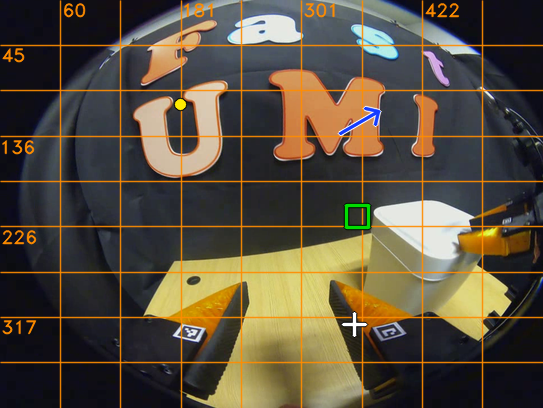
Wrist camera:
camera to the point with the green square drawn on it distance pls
about 592 mm
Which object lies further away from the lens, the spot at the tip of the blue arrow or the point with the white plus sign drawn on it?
the spot at the tip of the blue arrow
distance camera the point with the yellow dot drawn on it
about 356 mm
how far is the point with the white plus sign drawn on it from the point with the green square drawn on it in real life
about 583 mm
